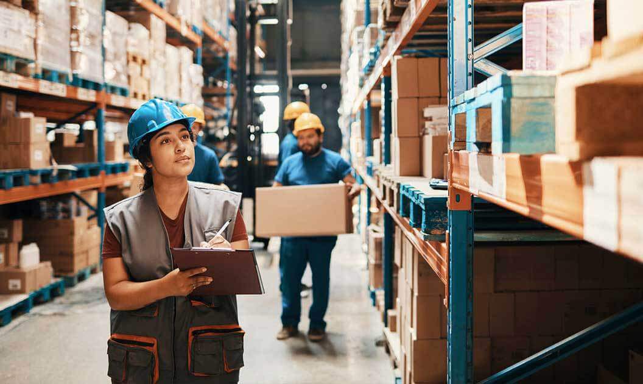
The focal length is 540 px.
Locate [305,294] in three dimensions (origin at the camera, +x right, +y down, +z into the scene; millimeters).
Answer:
(-191, 1256, 6684)

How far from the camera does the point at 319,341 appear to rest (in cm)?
502

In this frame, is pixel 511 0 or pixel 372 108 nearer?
pixel 511 0

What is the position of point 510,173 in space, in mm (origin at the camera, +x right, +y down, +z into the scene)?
(483, -47, 1387)

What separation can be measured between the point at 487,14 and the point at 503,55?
1140mm

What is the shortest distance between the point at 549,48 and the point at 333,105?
17.9m

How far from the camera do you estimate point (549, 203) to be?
45.0 inches

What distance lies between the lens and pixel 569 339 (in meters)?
2.54

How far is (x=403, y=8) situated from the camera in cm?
349

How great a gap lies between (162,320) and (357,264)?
6.41 meters

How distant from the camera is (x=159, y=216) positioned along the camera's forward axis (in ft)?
7.32

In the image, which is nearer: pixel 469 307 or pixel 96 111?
pixel 469 307

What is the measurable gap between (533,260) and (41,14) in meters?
5.15

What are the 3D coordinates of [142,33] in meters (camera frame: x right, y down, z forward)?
(-2.54, -2.24, 7.71)

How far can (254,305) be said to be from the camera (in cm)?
610

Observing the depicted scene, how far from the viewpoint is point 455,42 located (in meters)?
2.18

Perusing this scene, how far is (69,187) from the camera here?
6.39 metres

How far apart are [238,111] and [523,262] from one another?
7.54m

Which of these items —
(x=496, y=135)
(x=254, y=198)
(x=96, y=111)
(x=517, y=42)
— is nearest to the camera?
(x=496, y=135)

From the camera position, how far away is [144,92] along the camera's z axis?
8.09 m

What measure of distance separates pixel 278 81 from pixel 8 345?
620 cm

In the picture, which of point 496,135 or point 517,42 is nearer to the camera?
point 496,135

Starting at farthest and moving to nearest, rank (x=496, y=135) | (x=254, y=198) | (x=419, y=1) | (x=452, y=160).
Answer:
(x=254, y=198)
(x=419, y=1)
(x=452, y=160)
(x=496, y=135)
